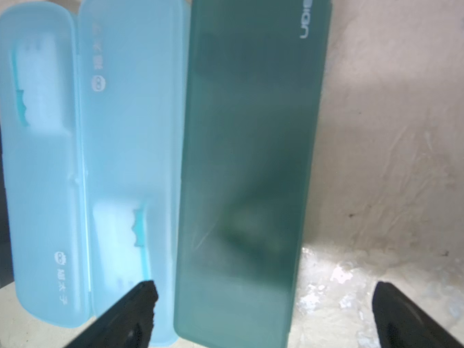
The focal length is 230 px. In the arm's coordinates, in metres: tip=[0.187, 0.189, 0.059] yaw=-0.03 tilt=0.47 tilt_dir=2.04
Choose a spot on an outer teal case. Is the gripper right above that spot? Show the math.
Outer teal case: pixel (93, 71)
Where the gripper would land: (279, 265)
Error right in the picture: about -0.120 m
Error up in the picture: about 0.103 m
Picture right, in the arm's axes = (cos(yaw), sin(yaw)) = (cos(-0.03), sin(-0.03)) = (1.000, -0.030)
Picture up, in the arm's axes = (-sin(yaw), cos(yaw)) = (0.030, 1.000)
Move = error right * picture right + error up * picture up = -0.120 * (1.000, -0.030) + 0.103 * (0.030, 1.000) = (-0.117, 0.107) m
Goal = tip + move = (0.187, 0.189) + (-0.117, 0.107) = (0.070, 0.296) m
Length of the move = sqrt((-0.117)^2 + 0.107^2) = 0.159 m
Lined up (within 0.02 m)? 0.159 >= 0.02, so no
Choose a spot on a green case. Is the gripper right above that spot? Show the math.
Green case: pixel (262, 7)
Where the gripper would land: (279, 265)
Error right in the picture: about -0.010 m
Error up in the picture: about 0.124 m
Picture right, in the arm's axes = (cos(yaw), sin(yaw)) = (cos(-0.03), sin(-0.03)) = (1.000, -0.030)
Picture up, in the arm's axes = (-sin(yaw), cos(yaw)) = (0.030, 1.000)
Move = error right * picture right + error up * picture up = -0.010 * (1.000, -0.030) + 0.124 * (0.030, 1.000) = (-0.006, 0.124) m
Goal = tip + move = (0.187, 0.189) + (-0.006, 0.124) = (0.181, 0.313) m
Length of the move = sqrt((-0.006)^2 + 0.124^2) = 0.124 m
Lined up (within 0.02 m)? 0.124 >= 0.02, so no
